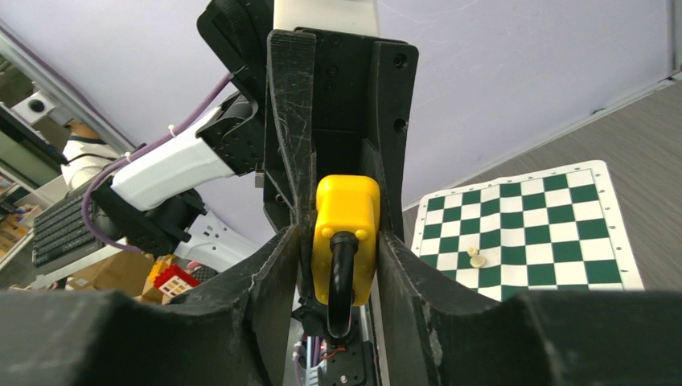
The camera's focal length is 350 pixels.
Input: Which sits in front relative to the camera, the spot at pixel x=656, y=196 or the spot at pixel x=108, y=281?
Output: The spot at pixel x=656, y=196.
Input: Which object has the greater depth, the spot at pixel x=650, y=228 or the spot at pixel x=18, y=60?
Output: The spot at pixel x=18, y=60.
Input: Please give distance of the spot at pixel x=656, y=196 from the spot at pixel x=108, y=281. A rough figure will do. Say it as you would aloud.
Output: Two hundred ninety-eight centimetres.
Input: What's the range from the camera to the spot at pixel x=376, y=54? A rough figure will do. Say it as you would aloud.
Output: Seventeen centimetres.
